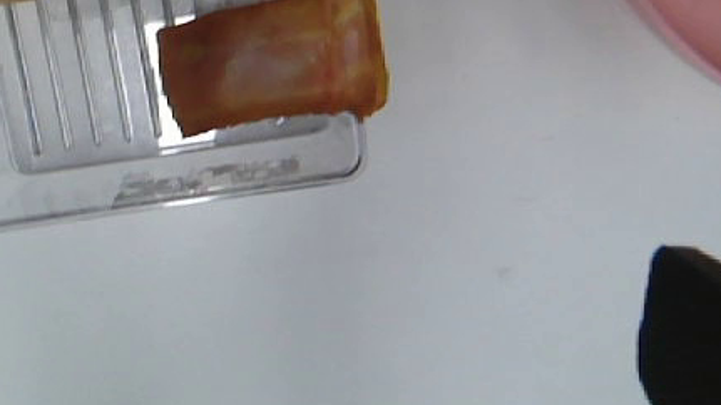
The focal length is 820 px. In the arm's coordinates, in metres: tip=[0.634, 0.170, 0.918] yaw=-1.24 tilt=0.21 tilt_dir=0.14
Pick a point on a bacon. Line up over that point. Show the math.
Bacon: at (301, 54)
Going straight down, the gripper lands at: (285, 104)
Gap right in the picture ≈ 0.005 m
Gap up in the picture ≈ 0.018 m
Picture right, in the arm's axes = (cos(yaw), sin(yaw)) = (cos(-1.24), sin(-1.24)) = (0.325, -0.946)
Picture up, in the arm's axes = (-sin(yaw), cos(yaw)) = (0.946, 0.325)
Move = gap right × picture right + gap up × picture up = 0.005 × (0.325, -0.946) + 0.018 × (0.946, 0.325) = (0.019, 0.001) m
Target = tip + move = (0.634, 0.170) + (0.019, 0.001) = (0.653, 0.171) m
Length of the move = √(0.019² + 0.001²) = 0.019 m
Already lined up (within 0.02 m)? 0.019 < 0.02, so yes
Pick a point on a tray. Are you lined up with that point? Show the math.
Tray: at (47, 123)
Going straight down, the gripper lands at: (285, 104)
Gap right in the picture ≈ -0.086 m
Gap up in the picture ≈ -0.010 m
Picture right, in the arm's axes = (cos(yaw), sin(yaw)) = (cos(-1.24), sin(-1.24)) = (0.325, -0.946)
Picture up, in the arm's axes = (-sin(yaw), cos(yaw)) = (0.946, 0.325)
Move = gap right × picture right + gap up × picture up = -0.086 × (0.325, -0.946) + (-0.010) × (0.946, 0.325) = (-0.037, 0.078) m
Target = tip + move = (0.634, 0.170) + (-0.037, 0.078) = (0.597, 0.248) m
Length of the move = √((-0.037)² + 0.078²) = 0.086 m
Lined up (within 0.02 m)? 0.086 ≥ 0.02, so no
